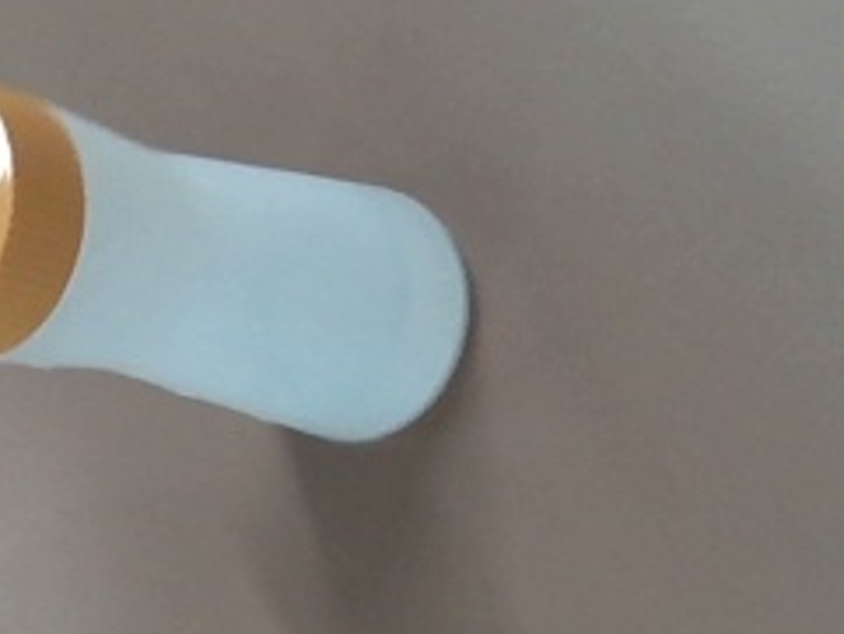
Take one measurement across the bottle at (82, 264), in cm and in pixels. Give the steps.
True size ≈ 4.8 cm
Edges: (56, 364), (118, 134)
Size in pixels = √((118 - 56)² + (364 - 134)²) = 238 px
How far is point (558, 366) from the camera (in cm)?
34.1
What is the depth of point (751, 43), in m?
0.318
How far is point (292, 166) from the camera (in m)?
0.400
